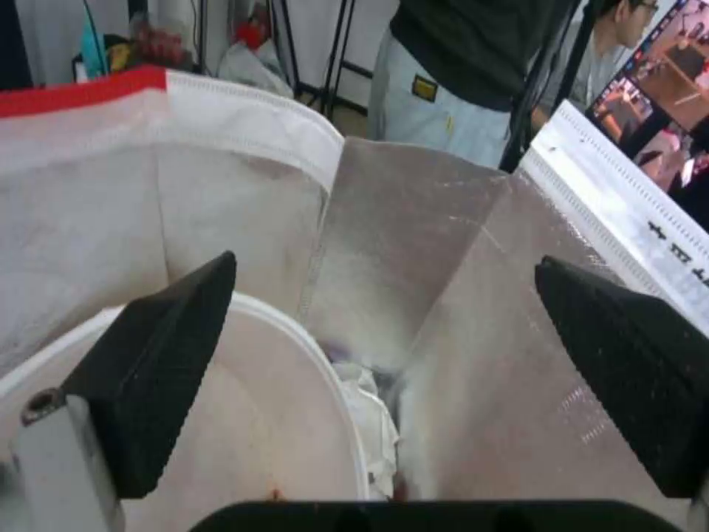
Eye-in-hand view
Relative to the camera, is pixel [214, 29] nearer than pixel [49, 38]?
Answer:
no
Of pixel [469, 140] and pixel [120, 57], which is a longer way from the camera?
Answer:
pixel [120, 57]
is pixel [350, 51] closer than 60 inches to the camera
Answer:
no
How far off is pixel [220, 26] from whoever took this picture in inches?
Answer:
65.8
depth from camera for pixel [64, 43]
In inches, please.
Answer:
33.0
